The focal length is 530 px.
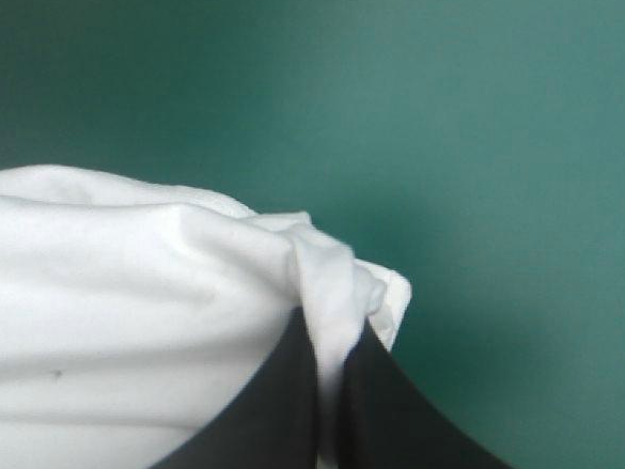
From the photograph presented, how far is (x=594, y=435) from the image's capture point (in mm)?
148

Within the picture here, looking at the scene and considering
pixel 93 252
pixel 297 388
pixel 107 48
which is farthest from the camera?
pixel 107 48

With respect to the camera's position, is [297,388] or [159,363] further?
[159,363]

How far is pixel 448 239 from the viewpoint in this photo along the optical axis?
0.15 metres

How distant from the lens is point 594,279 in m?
0.15

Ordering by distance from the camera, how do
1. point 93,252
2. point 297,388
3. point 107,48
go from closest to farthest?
point 297,388
point 93,252
point 107,48

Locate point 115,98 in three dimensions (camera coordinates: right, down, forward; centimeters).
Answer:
(-6.2, -4.3, 16.6)

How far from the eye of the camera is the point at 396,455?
68 mm

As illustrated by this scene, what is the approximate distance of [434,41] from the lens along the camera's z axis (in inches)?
6.00

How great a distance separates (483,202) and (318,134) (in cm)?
5.2

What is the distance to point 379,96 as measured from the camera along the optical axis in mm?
155

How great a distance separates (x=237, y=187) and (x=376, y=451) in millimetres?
106

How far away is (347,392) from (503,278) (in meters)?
0.08

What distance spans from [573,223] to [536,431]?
0.06 meters

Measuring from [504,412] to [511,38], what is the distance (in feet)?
0.35

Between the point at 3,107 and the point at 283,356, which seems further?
the point at 3,107

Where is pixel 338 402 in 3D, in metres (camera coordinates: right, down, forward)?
(0.005, 0.031, 0.098)

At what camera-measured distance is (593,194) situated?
14.7 cm

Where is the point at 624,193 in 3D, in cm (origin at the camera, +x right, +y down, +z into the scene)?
(8.6, -1.1, 14.5)

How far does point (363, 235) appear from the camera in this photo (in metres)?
0.16

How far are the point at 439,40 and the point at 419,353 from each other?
9.1cm

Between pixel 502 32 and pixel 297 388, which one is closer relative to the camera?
pixel 297 388

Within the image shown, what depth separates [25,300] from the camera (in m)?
0.14
